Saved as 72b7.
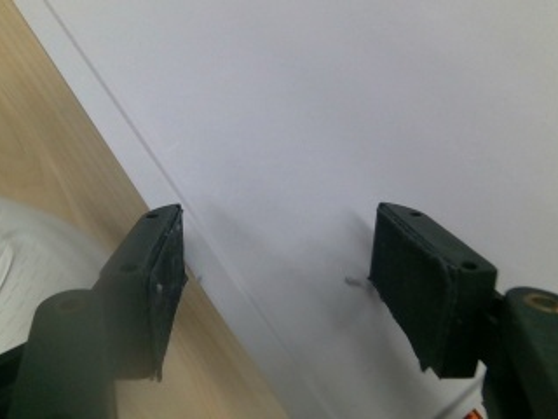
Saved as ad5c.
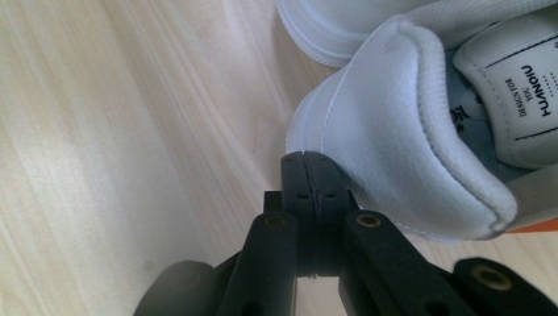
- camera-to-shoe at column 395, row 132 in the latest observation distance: 0.071 m.
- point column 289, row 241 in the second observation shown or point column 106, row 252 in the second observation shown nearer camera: Point column 289, row 241 in the second observation shown.
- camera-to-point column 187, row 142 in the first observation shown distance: 0.098 m.
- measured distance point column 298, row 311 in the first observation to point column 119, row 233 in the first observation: 0.223 m.
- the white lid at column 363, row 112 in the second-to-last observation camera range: 0.122 m.
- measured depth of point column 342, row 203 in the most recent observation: 0.079 m.
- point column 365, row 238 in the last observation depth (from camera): 0.063 m.
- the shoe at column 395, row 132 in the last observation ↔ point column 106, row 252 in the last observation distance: 0.177 m.
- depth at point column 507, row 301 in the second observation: 0.051 m.
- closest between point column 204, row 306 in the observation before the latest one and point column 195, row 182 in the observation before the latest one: Point column 195, row 182 in the observation before the latest one.
